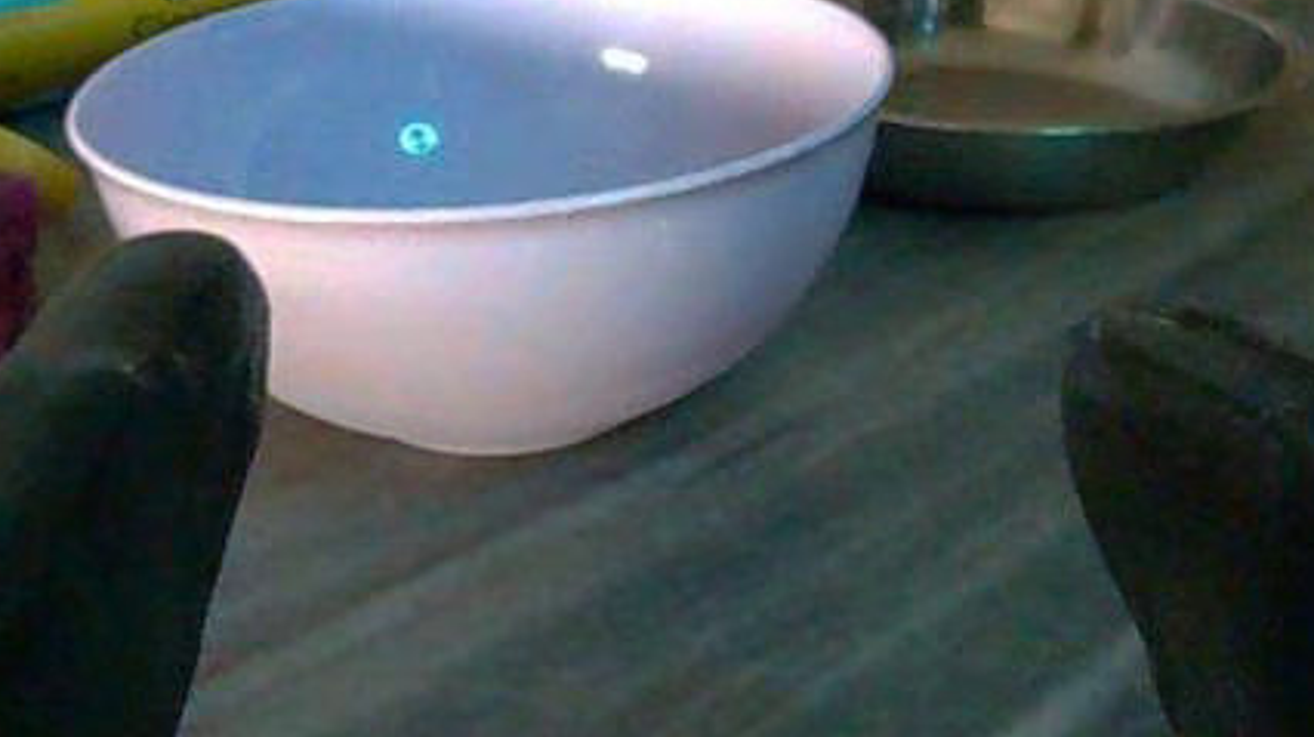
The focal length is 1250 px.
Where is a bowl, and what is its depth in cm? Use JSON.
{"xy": [461, 171], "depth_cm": 28.0}
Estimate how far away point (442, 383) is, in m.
0.187
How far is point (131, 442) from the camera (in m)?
0.071
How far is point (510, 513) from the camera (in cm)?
20.2
